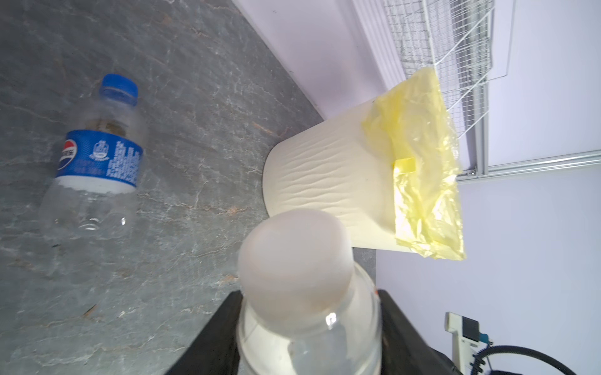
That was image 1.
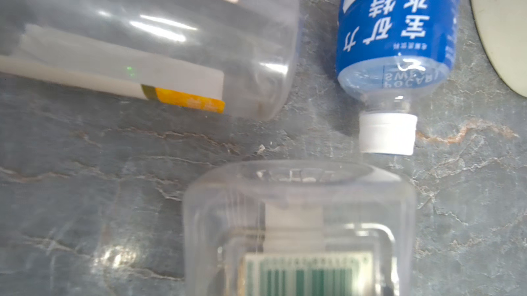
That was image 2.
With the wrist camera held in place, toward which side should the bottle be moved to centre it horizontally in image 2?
left
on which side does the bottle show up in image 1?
left
